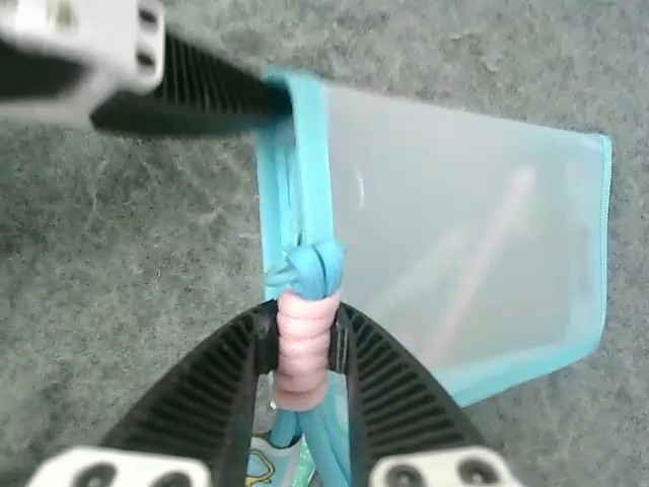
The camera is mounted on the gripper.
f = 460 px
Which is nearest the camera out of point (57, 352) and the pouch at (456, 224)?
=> point (57, 352)
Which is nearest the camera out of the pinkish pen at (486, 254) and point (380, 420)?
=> point (380, 420)
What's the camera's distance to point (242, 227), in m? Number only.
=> 0.234
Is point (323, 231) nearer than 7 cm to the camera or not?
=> nope
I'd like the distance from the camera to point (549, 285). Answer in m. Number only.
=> 0.278
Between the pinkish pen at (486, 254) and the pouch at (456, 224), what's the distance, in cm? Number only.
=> 2.6
